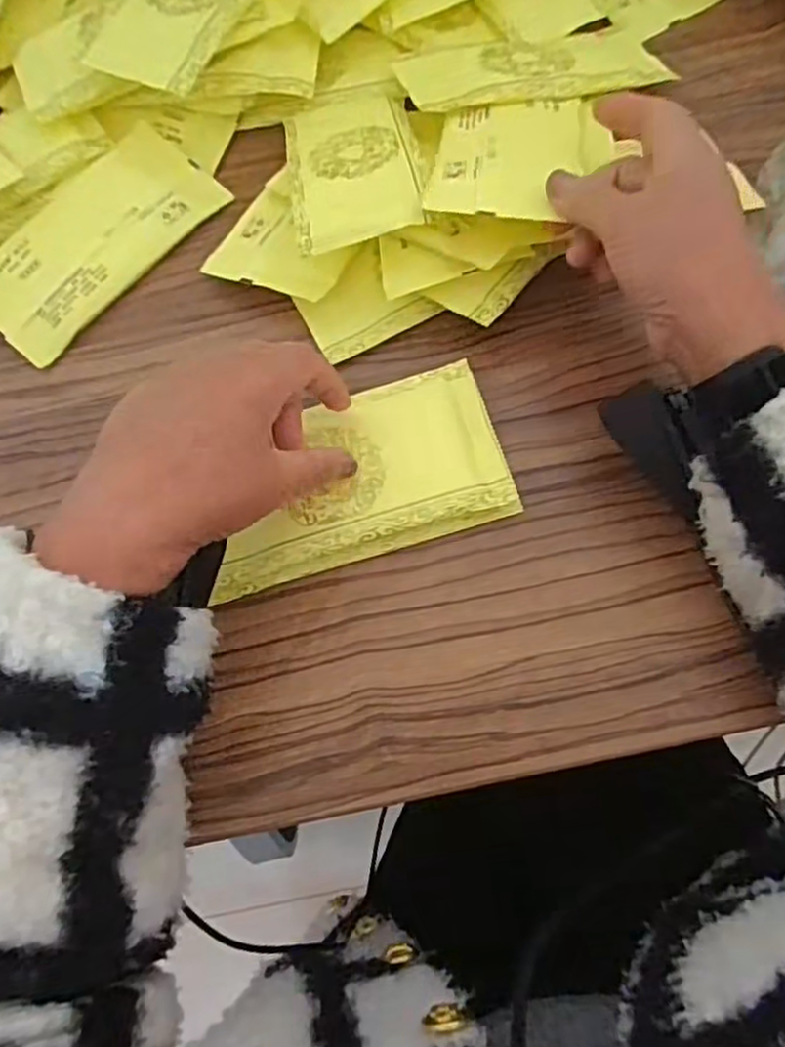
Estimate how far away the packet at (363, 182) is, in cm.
42.4
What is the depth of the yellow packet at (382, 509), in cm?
37.0
